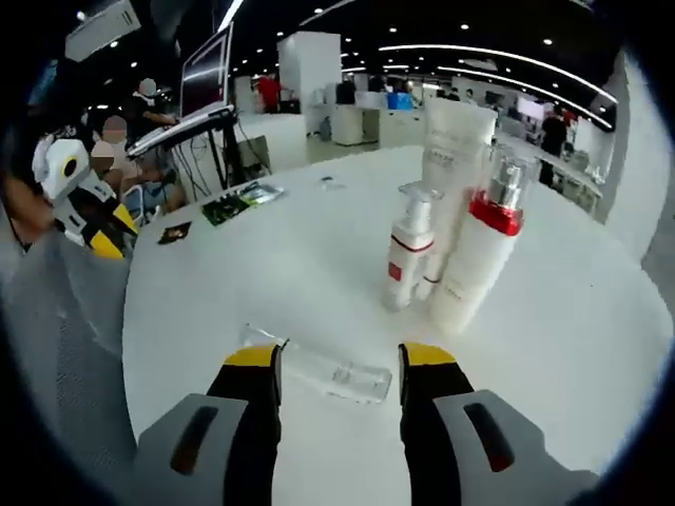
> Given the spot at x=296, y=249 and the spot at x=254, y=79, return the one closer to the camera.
the spot at x=296, y=249
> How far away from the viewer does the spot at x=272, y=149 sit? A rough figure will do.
69 inches
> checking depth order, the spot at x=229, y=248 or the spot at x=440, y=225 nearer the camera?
the spot at x=440, y=225
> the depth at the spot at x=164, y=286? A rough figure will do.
9 inches
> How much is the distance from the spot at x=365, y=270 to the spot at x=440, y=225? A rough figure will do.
5 inches
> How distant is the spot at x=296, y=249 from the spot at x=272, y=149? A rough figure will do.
70 inches
